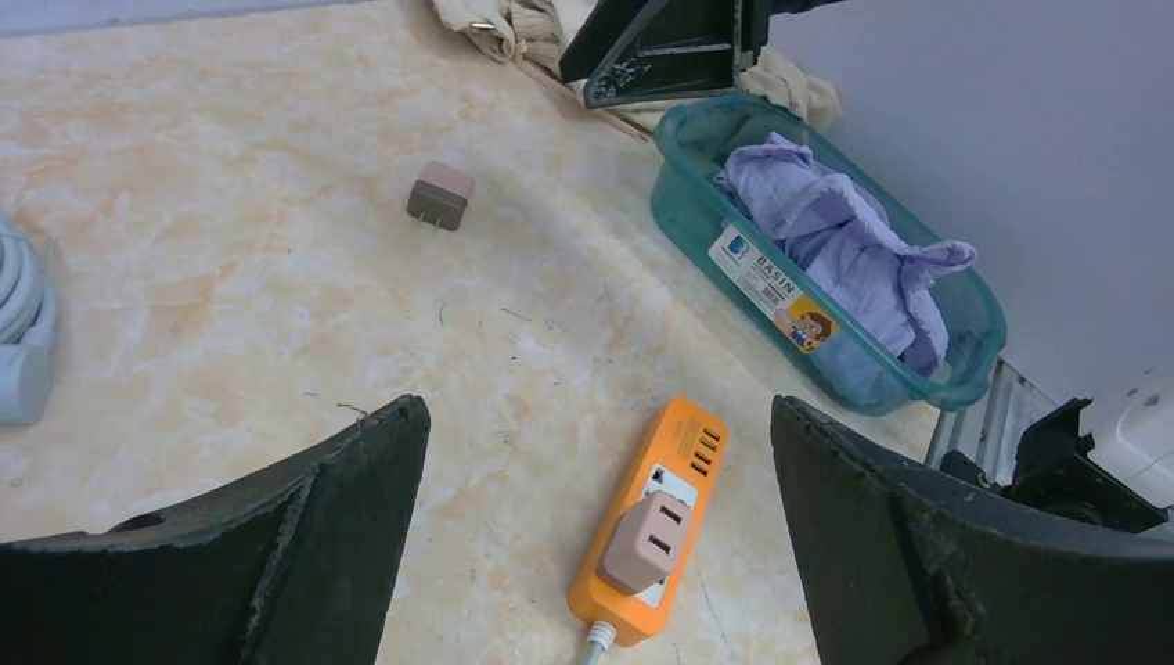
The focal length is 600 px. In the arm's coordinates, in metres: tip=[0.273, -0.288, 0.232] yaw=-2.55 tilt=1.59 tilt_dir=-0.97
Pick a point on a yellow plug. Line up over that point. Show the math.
Yellow plug: at (674, 464)
Where the gripper would land: (441, 633)
Error right in the image ≈ 0.125 m
Error up in the image ≈ 0.106 m
Image right, in the arm's axes = (cos(yaw), sin(yaw)) = (cos(-2.55), sin(-2.55)) = (-0.830, -0.558)
Image up, in the arm's axes = (-sin(yaw), cos(yaw)) = (0.558, -0.830)
Move = error right · image right + error up · image up = 0.125 · (-0.830, -0.558) + 0.106 · (0.558, -0.830) = (-0.045, -0.158) m
New position = tip + move = (0.273, -0.288) + (-0.045, -0.158) = (0.228, -0.446) m
Length of the move = √((-0.045)² + (-0.158)²) = 0.164 m
Lined up to begin with (within 0.02 m)? 0.164 ≥ 0.02, so no
